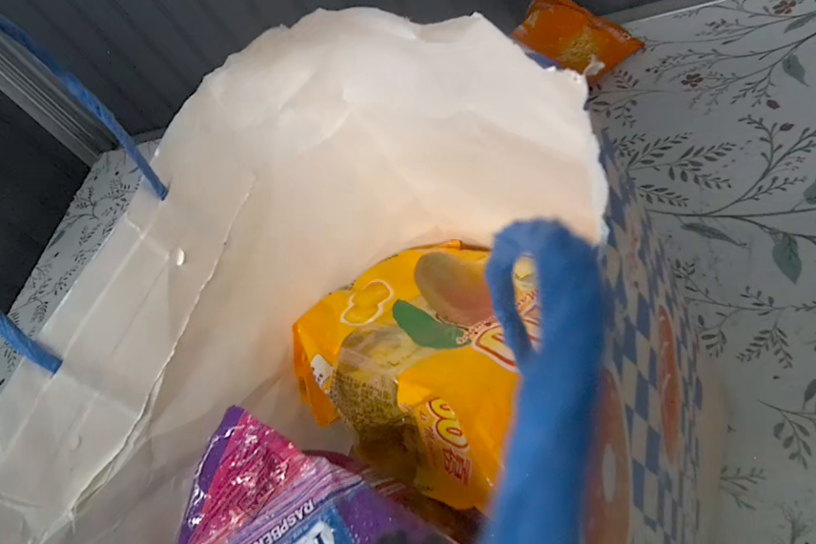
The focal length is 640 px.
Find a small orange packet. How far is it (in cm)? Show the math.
Location: (576, 36)
Edge pixels: (528, 9), (618, 64)
Size in pixels = √((618 − 528)² + (64 − 9)²) = 105 px
Physical size ≈ 9.4 cm
Depth = focal length × physical size ÷ size in pixels = 640 × 9.4 ÷ 105 = 57.3 cm
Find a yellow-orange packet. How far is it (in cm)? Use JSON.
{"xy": [423, 367], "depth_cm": 27.2}
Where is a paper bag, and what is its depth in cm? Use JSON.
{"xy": [323, 160], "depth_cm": 30.8}
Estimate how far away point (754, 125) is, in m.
0.472
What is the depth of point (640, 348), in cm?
16.2
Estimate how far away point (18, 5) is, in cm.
80.0
